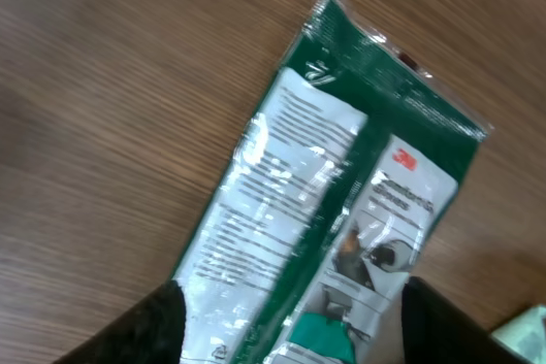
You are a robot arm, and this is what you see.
- how much further forward from the jaw tips to the packet @ x=342, y=178
- 9.6 cm.
- Measure the sideways offset of the packet @ x=342, y=178 from the jaws.
- 2.7 cm right.
